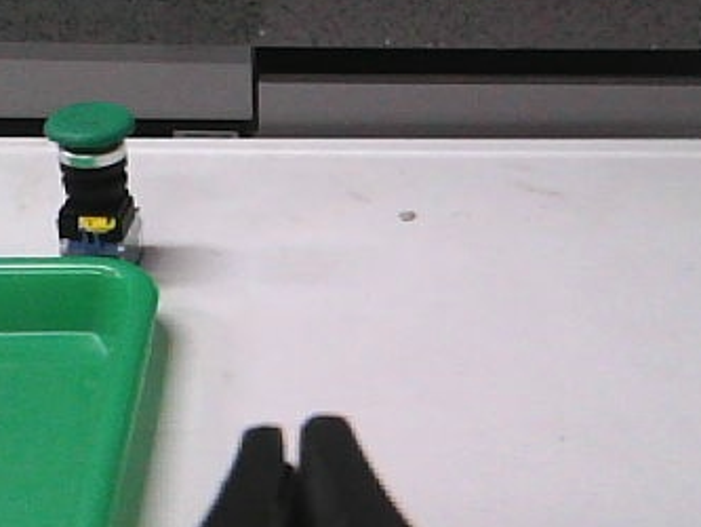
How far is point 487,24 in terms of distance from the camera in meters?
0.56

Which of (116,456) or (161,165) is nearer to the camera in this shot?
(116,456)

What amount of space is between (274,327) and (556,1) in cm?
24.9

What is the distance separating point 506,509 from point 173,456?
4.60 inches

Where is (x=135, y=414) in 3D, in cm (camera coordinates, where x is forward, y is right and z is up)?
(35.9, -7.5, -5.2)

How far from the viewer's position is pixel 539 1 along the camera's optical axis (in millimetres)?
559

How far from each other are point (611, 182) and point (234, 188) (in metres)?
0.20

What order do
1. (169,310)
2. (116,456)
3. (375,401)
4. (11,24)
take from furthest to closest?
1. (11,24)
2. (169,310)
3. (375,401)
4. (116,456)

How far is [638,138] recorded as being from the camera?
62.3 cm

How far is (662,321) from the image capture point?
45.6cm

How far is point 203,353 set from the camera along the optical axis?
0.42m

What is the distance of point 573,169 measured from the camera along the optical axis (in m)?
0.58

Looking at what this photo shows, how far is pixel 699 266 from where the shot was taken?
1.621 ft

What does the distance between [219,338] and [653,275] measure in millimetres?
203

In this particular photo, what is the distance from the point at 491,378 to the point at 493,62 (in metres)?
0.25

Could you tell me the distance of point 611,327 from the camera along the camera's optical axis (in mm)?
450

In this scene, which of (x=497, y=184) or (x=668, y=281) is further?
(x=497, y=184)

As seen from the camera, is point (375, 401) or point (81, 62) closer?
point (375, 401)

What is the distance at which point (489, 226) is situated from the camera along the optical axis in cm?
52.2

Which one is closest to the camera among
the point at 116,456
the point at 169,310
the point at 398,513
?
the point at 398,513

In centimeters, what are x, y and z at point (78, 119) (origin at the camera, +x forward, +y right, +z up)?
(44.0, -11.7, 6.2)

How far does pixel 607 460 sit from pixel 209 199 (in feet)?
0.82

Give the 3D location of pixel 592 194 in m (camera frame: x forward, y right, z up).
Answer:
(0.553, 0.127, 0.036)
